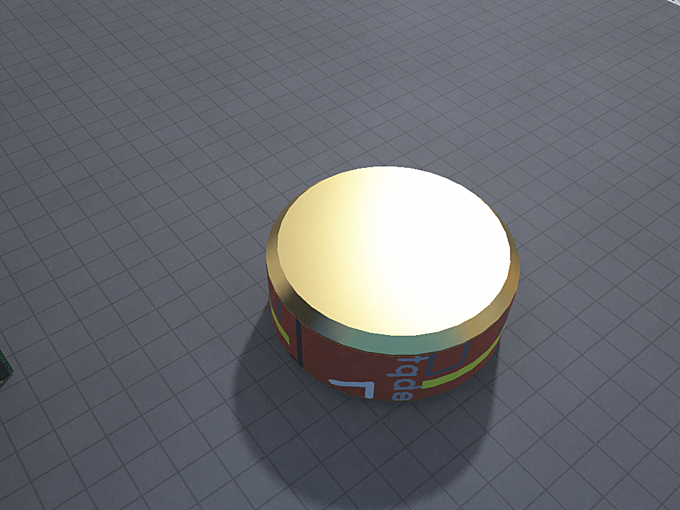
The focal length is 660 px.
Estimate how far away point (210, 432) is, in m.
0.210
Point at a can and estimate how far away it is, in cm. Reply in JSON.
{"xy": [390, 282], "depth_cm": 20.8}
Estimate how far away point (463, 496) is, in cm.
19.8
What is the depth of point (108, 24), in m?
0.383
